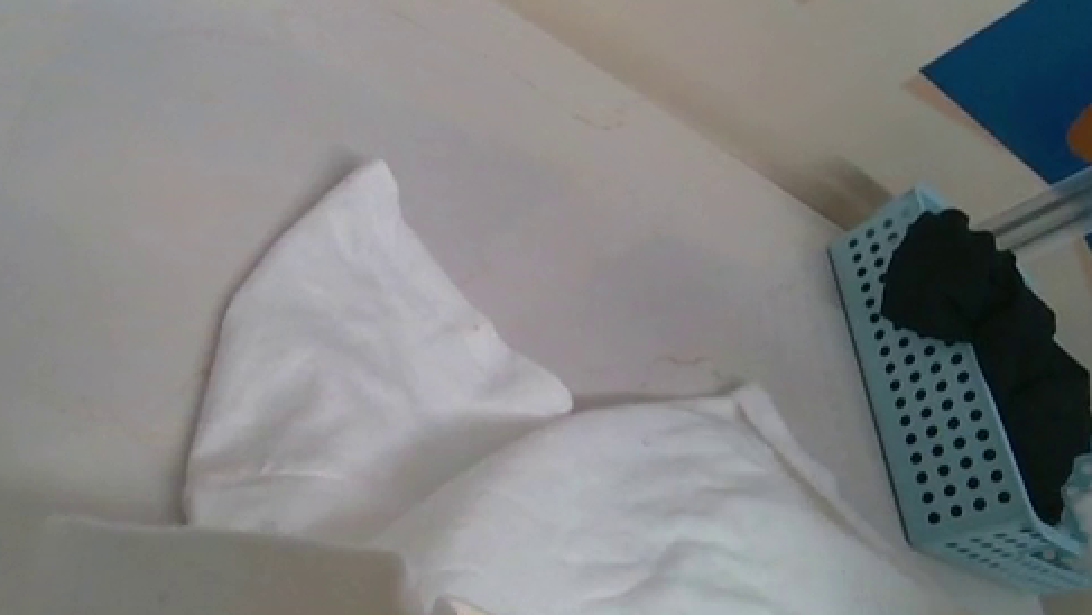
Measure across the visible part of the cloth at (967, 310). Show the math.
Physical size ≈ 19.2 cm
Opposite edges: (906, 231), (1080, 457)
Size in the image = √((1080 - 906)² + (457 - 231)²) = 285 px
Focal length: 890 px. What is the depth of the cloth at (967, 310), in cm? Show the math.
Distance = focal length · physical size / size in the image = 890 · 19.2 / 285 = 60.0 cm
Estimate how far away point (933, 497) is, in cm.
60.1
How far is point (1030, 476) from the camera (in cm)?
58.8
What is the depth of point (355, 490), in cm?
33.1
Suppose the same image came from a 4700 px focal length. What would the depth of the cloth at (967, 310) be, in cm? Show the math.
Distance = focal length · physical size / size in the image = 4700 · 19.2 / 285 = 316.6 cm
